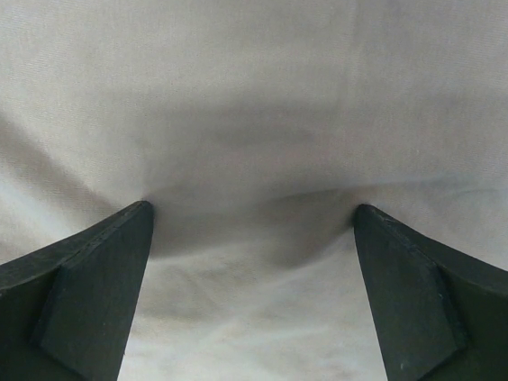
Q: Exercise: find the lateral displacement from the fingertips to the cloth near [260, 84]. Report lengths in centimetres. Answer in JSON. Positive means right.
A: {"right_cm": 0.3}
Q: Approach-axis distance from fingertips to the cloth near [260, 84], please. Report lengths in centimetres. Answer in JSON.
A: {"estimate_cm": 1.9}
